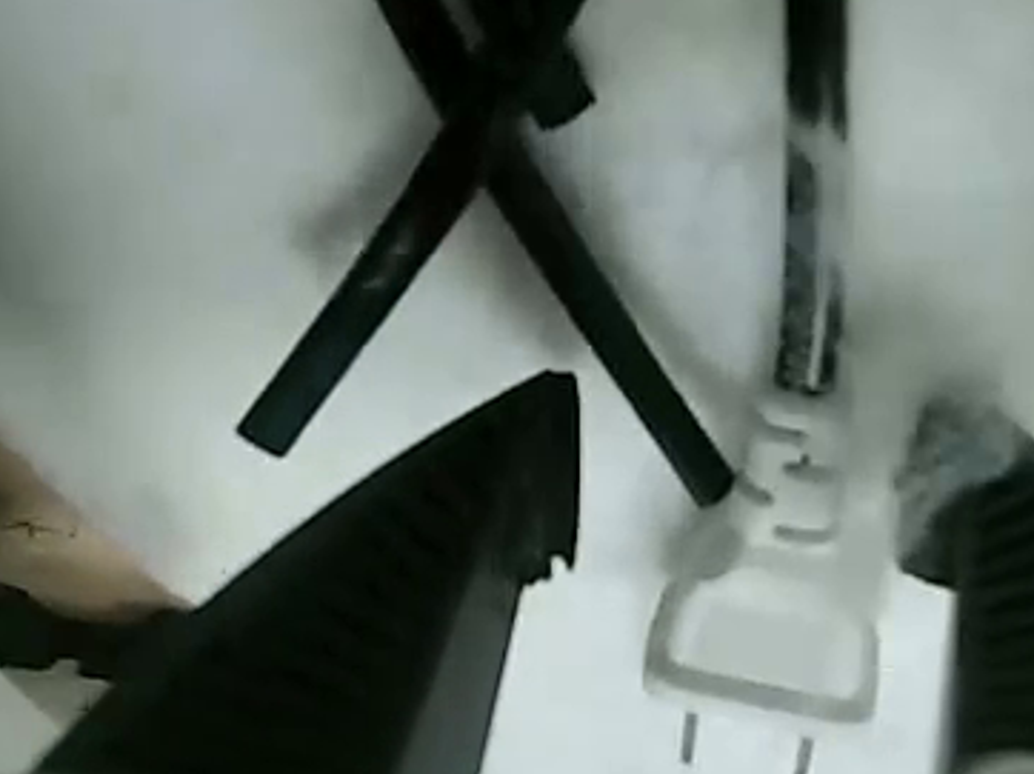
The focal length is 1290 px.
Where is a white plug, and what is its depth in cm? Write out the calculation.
Pixel: (766, 612)
Edges: (682, 562), (878, 611)
Size in the image = √((878 − 682)² + (611 − 562)²) = 202 px
Actual size ≈ 2.0 cm
Distance from the camera = focal length × actual size ÷ size in the image = 1290 × 2.0 ÷ 202 = 12.8 cm
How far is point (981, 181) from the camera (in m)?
0.101
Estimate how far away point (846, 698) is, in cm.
13.2
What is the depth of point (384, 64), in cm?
10.9
